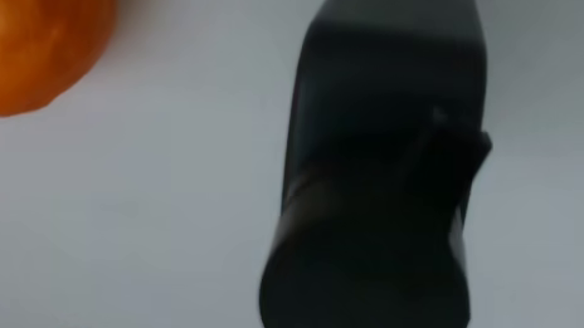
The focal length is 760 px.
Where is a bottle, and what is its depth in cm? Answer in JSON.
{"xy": [376, 172], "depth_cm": 12.1}
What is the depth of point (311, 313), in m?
0.111
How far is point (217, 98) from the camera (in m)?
0.251
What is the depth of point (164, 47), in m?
0.245
